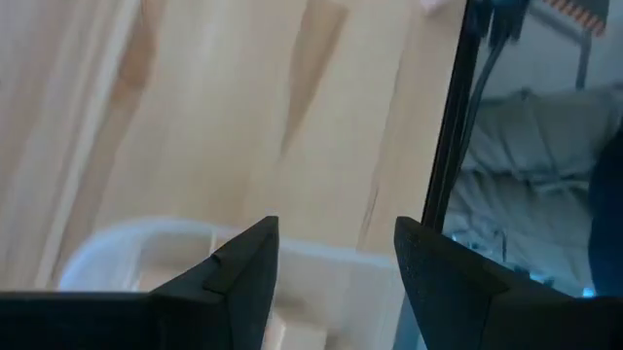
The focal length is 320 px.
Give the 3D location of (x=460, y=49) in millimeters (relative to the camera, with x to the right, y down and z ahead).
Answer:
(125, -109, 266)

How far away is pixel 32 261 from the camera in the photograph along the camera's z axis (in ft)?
0.534

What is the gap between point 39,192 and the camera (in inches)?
6.45

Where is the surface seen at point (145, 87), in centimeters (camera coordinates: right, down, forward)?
(-9.7, -5.3, 18.2)

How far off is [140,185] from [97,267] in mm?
50

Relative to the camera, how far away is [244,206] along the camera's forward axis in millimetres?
202

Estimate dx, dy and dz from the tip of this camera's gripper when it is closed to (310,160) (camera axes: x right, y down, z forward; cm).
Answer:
(-1.2, -3.1, 10.8)

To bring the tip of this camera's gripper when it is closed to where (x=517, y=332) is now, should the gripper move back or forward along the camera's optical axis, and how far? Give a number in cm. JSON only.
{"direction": "back", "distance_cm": 5.5}

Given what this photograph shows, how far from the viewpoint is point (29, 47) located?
163 millimetres

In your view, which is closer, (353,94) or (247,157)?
(247,157)

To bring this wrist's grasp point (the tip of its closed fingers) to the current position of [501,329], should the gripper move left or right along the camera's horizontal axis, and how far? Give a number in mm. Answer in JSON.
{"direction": "right", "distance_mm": 25}

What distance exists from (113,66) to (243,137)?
0.268 ft

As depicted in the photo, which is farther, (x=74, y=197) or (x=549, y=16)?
(x=549, y=16)

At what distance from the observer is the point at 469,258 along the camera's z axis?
0.076 m

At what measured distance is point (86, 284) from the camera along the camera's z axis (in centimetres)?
17.1

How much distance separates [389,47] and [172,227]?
20.0 cm

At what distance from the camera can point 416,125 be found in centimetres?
24.9

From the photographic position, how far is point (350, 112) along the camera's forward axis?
9.02 inches

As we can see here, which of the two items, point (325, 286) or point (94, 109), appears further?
point (325, 286)

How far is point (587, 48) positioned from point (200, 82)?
220.4 centimetres

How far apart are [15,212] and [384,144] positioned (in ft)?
0.741

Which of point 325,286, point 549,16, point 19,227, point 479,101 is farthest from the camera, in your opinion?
point 549,16

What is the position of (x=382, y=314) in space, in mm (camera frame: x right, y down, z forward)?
(52, 103, 236)

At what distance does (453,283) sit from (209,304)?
5.5 centimetres

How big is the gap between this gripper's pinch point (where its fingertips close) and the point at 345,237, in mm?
120

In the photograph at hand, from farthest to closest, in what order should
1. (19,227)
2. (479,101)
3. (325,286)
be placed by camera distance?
(479,101)
(325,286)
(19,227)

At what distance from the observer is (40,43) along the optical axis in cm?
16.4
